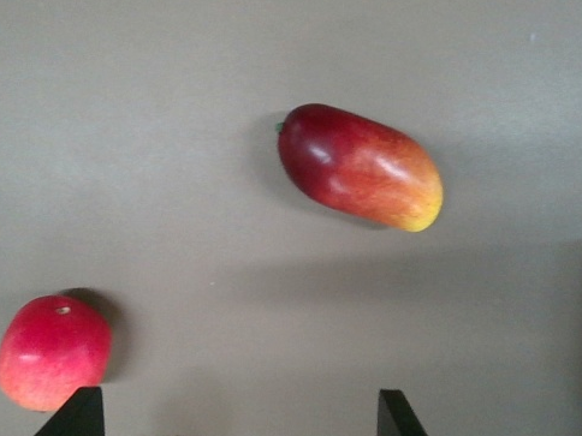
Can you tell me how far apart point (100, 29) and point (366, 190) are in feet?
0.722

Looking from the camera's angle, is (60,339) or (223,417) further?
(223,417)

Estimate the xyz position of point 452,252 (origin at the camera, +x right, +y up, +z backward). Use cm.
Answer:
(12.4, -2.7, -36.3)

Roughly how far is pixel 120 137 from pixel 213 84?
79 millimetres

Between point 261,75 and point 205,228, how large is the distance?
0.120m

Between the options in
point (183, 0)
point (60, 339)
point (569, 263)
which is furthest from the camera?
point (569, 263)

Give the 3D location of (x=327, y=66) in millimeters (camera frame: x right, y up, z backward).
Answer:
(26, 108, -340)

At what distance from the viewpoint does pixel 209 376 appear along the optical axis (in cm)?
36.8

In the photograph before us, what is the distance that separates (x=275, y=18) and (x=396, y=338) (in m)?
0.257

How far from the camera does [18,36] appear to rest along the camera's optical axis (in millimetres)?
329

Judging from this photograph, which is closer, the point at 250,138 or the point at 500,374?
the point at 250,138

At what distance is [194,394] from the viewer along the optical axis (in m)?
0.370

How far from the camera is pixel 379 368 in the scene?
0.373m

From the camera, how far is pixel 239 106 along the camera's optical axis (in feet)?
1.119

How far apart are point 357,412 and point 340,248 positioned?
0.139 meters

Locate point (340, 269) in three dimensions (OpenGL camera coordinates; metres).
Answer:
(0.038, -0.040, -0.361)

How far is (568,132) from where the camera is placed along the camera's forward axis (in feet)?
1.160

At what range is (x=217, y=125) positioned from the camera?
1.123 feet

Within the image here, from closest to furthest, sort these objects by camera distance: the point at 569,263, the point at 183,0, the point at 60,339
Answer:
1. the point at 60,339
2. the point at 183,0
3. the point at 569,263

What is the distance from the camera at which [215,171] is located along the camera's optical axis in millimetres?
347

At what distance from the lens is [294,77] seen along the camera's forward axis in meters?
0.340

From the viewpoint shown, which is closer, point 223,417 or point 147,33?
point 147,33

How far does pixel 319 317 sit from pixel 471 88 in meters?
0.205
